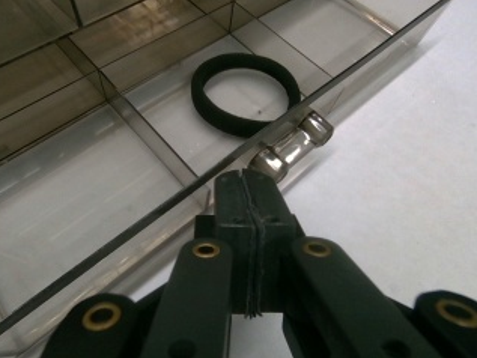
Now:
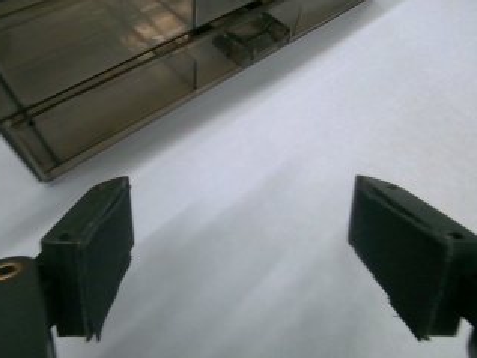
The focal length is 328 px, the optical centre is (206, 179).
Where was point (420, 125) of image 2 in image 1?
[365, 127]
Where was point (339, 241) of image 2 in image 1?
hidden
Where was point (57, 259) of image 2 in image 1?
on the gripper
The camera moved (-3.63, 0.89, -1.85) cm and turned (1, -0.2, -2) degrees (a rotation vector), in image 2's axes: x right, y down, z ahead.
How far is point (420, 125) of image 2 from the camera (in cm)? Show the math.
Match in image 1: (365, 127)
Lens distortion: small
Without the rotation = (365, 127) rotated by (-1, 0.2, 2) degrees = (368, 138)
Disparity in x = 368 - 420 = -52 px
Pixels from centre = 368 - 206 = 162 px
Depth = (focal length * move right - pixels from centre * move ahead) / disparity = (328 * (-3.63) - 162 * (-1.85)) / (-52) = (-1190.64 - (-299.7)) / (-52) = -890.94 / (-52) = 17.1 cm
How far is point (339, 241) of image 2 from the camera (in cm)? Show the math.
Match in image 1: hidden, so can't triangulate
Depth ~ 13.1 cm
